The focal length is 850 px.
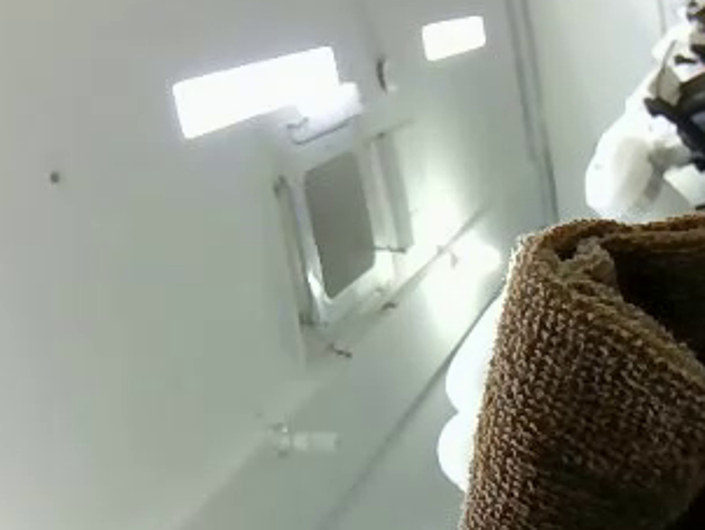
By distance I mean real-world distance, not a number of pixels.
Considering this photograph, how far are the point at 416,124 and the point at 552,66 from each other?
236.6 cm

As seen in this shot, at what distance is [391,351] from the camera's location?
12.271 ft

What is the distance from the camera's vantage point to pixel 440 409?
13.678 feet

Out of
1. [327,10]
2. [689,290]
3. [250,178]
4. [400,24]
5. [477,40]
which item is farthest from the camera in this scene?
[477,40]

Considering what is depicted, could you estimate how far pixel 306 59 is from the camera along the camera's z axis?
327.2 centimetres

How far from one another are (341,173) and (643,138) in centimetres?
248.0

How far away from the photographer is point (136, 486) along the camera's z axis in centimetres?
225.3

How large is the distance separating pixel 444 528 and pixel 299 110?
88.76 inches

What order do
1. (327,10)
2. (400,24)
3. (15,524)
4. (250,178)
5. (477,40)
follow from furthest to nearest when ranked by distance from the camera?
(477,40) → (400,24) → (327,10) → (250,178) → (15,524)

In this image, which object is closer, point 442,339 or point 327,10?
point 327,10

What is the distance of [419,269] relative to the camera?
13.271ft

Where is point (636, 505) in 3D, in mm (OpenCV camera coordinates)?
(38, 31, 105)

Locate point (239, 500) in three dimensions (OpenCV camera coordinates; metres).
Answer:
(-0.367, 0.758, 2.659)

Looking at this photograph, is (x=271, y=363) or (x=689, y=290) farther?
(x=271, y=363)

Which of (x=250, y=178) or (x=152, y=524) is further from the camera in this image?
(x=250, y=178)

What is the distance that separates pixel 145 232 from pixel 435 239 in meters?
2.143

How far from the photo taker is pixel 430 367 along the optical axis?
412.9 cm

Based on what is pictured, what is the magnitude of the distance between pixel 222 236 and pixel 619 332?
265.6 cm

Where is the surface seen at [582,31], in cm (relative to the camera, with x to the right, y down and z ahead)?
(168.6, -174.1, 599.1)

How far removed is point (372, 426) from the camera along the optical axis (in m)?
3.508

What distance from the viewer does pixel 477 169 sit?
492.3 centimetres

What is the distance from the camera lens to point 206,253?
8.614 ft

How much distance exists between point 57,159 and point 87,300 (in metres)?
0.375
